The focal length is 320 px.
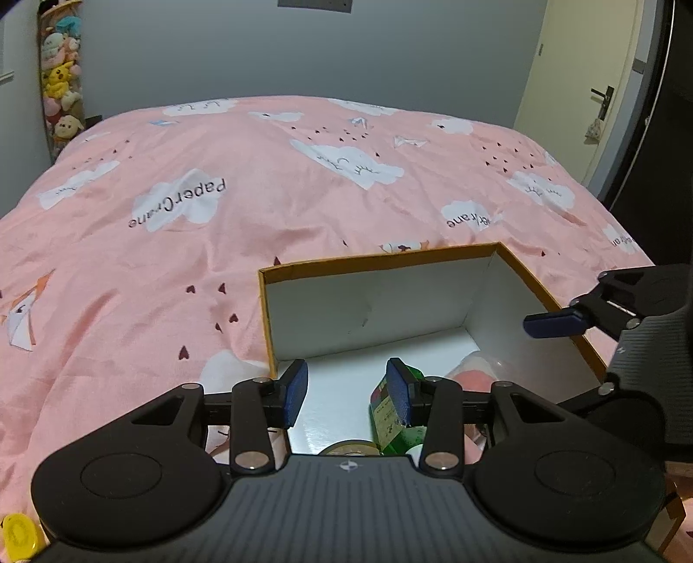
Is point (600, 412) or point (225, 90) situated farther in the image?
point (225, 90)

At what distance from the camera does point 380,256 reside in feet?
0.81

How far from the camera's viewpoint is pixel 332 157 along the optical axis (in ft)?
2.08

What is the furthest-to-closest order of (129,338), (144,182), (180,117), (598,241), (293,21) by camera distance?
(293,21), (180,117), (598,241), (144,182), (129,338)

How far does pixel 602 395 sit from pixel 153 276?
41.2 cm

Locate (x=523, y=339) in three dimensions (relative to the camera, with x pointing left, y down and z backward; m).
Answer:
(-0.157, 0.045, -0.259)

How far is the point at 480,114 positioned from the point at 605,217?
172.2cm

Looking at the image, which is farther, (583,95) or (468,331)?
(583,95)

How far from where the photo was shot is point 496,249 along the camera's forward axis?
27.9 centimetres

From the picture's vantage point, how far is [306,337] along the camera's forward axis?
0.909ft

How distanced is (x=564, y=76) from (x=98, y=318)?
265.5cm

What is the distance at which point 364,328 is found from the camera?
11.53 inches

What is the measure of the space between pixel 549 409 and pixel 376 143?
76.3 cm

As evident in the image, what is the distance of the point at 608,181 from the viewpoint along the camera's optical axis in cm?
147.7

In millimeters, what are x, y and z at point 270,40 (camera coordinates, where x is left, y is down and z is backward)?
(440, -1402, -1380)

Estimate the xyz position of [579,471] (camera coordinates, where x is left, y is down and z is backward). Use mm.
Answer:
(-48, 38, -46)

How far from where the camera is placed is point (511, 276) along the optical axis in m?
0.27

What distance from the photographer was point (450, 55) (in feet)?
5.42

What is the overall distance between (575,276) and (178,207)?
0.55 metres

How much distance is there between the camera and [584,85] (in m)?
1.38

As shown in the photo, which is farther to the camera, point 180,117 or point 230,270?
point 180,117

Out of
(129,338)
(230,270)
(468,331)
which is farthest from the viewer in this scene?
(230,270)

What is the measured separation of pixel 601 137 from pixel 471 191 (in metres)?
1.70
